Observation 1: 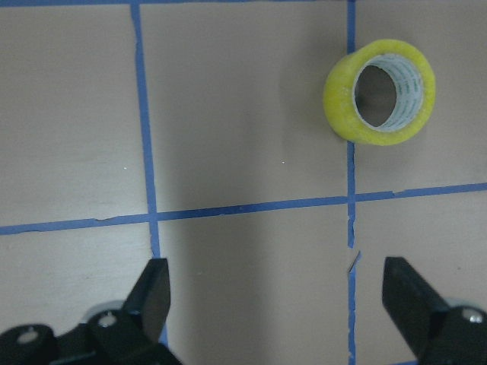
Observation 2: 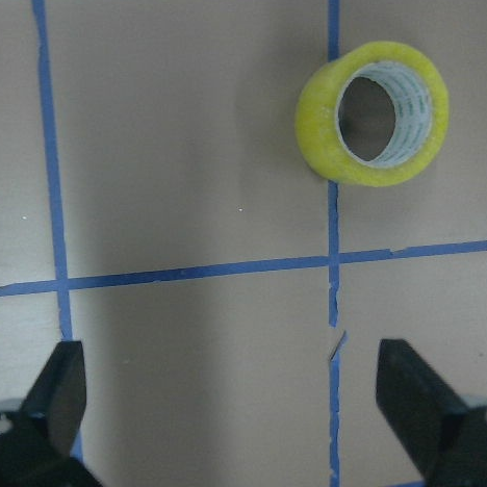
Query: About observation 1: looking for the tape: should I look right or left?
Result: right
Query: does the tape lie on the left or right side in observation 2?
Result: right
